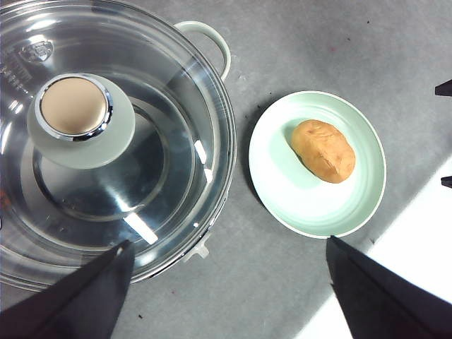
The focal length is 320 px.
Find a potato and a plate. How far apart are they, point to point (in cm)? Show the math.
Potato: at (323, 150), depth ~ 41.9 cm
Plate: at (318, 208), depth ~ 44.8 cm
Gap in the image plane ~ 8.0 cm
Depth gap = 44.8 - 41.9 = 2.9 cm
Distance = sqrt(gap in the image plane**2 + depth gap**2) = sqrt(8.0**2 + 2.9**2) = 8.5 cm
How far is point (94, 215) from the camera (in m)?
0.345
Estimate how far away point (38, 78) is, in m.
0.303
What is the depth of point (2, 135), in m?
0.296
